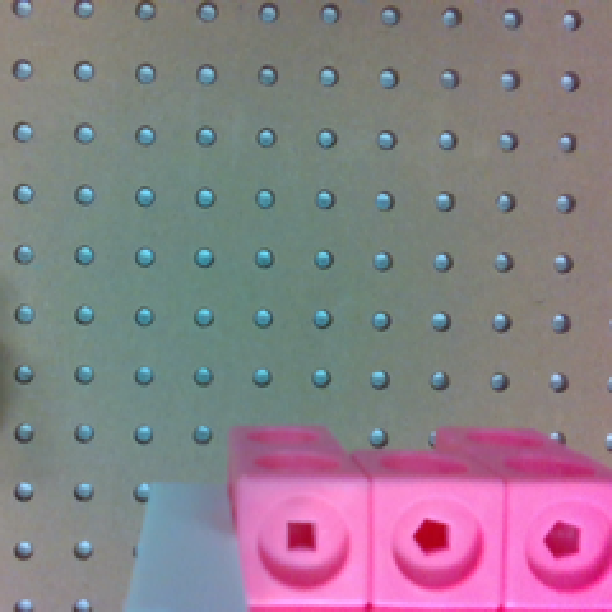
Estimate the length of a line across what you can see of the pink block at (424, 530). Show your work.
Actual size ~ 1.8 cm
Endpoints: (373, 530), (501, 530)
Apparent size = 501 - 373 = 128 px
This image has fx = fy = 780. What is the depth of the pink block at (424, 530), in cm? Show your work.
Distance from the camera = focal length * actual size / apparent size = 780 * 1.8 / 128 = 11.0 cm
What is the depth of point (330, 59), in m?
0.33
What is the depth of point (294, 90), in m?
0.33
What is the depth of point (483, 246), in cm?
33.4
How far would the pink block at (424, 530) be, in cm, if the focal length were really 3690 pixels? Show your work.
Distance from the camera = focal length * actual size / apparent size = 3690 * 1.8 / 128 = 51.9 cm
